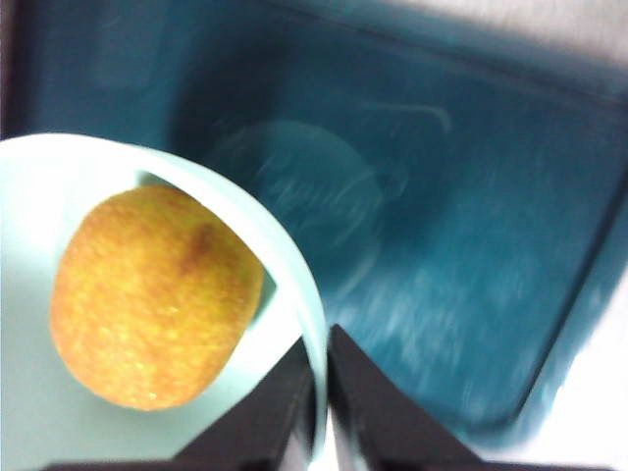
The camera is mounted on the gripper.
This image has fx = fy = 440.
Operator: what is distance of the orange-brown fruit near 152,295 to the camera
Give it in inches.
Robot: 4.6 in, roughly.
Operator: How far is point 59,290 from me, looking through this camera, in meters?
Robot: It's roughly 0.125 m from the lens.
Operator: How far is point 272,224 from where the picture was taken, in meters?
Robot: Estimated at 0.118 m.
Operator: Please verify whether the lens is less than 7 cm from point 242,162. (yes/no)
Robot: No.
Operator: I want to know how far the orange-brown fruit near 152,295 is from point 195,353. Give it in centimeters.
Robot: Around 2.0 cm, point to point.
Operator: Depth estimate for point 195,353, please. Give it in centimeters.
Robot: Approximately 12.3 cm.
